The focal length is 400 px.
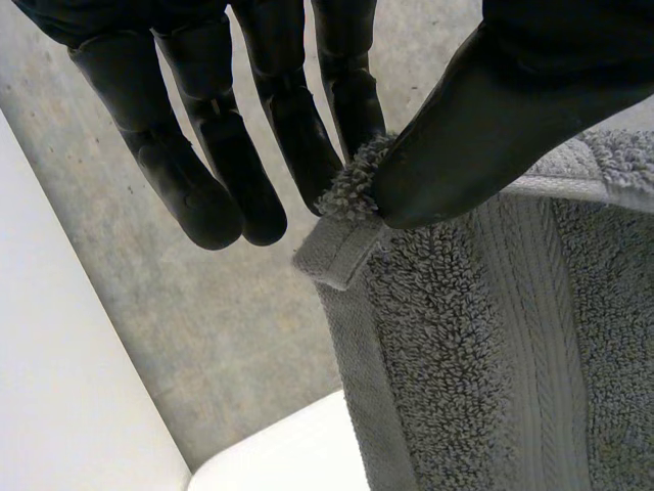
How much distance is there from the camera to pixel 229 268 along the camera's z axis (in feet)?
2.248

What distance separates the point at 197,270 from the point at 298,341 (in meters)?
0.212

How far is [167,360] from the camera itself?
677mm

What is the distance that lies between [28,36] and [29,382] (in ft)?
1.797

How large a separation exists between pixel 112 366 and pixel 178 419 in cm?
15.7

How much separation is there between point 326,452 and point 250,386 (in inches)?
8.38

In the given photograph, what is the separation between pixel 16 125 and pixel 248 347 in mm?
521

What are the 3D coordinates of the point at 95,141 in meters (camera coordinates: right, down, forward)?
(-0.382, -0.176, 0.654)

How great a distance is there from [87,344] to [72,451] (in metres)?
0.161

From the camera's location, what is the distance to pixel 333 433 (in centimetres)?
57.4

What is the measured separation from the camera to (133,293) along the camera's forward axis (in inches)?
26.27

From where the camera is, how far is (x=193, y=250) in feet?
2.222

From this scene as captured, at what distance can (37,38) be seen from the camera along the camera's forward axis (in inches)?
25.18

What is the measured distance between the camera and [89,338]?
1.893ft

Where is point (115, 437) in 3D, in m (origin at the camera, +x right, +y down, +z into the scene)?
(-0.279, 0.248, 0.523)

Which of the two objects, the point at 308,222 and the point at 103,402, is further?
the point at 308,222

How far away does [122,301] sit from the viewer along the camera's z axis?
26.19 inches

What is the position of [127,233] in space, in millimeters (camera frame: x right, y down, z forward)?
(-334, -25, 664)

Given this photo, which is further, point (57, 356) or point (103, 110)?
point (103, 110)

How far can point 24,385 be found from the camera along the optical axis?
0.429 metres

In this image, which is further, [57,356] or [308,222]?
[308,222]
